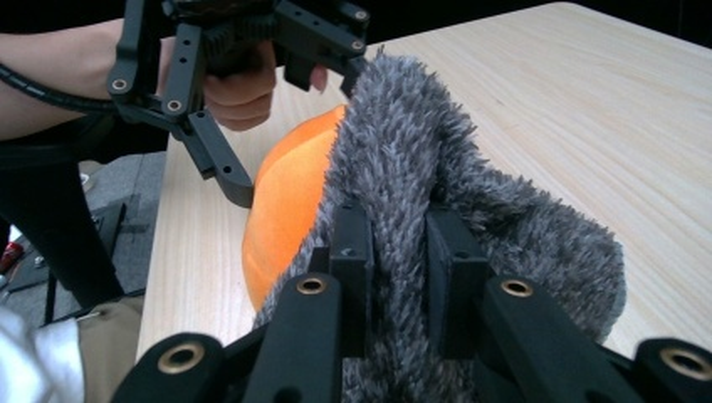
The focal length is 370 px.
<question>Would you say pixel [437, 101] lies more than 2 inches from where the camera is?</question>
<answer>Yes.</answer>
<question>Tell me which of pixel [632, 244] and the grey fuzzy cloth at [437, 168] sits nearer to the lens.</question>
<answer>The grey fuzzy cloth at [437, 168].</answer>
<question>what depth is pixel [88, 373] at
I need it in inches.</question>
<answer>11.6 inches.</answer>
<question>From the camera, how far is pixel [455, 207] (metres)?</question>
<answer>0.102 metres.</answer>
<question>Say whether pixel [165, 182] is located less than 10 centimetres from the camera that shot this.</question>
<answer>No.</answer>
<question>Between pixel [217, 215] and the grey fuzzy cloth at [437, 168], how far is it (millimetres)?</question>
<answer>246 millimetres.</answer>
